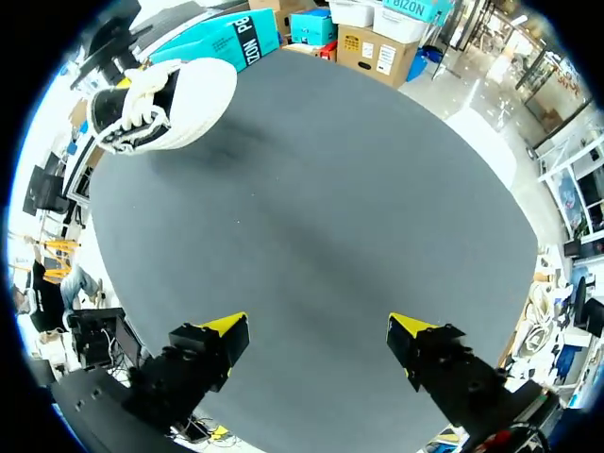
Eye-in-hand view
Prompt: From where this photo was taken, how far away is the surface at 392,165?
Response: about 268 millimeters

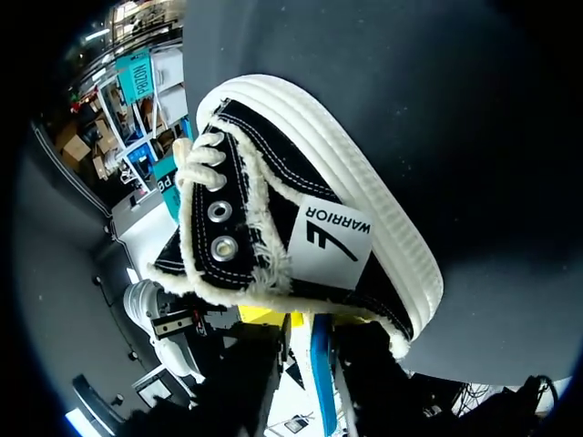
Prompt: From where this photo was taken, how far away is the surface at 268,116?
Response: about 91 millimeters

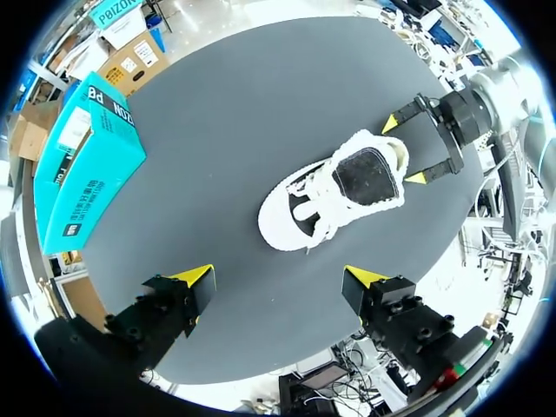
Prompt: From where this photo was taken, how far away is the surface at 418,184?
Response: about 288 millimeters

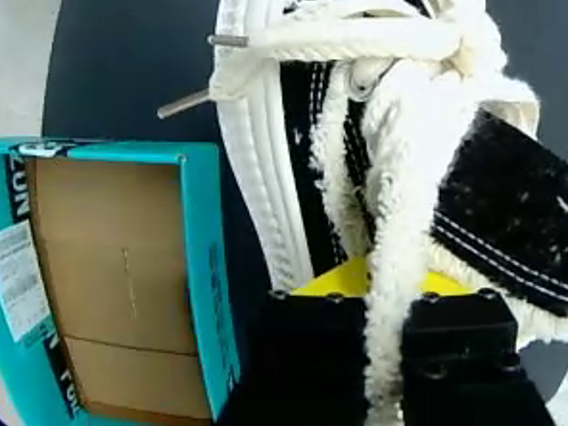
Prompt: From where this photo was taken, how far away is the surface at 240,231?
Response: about 418 millimeters

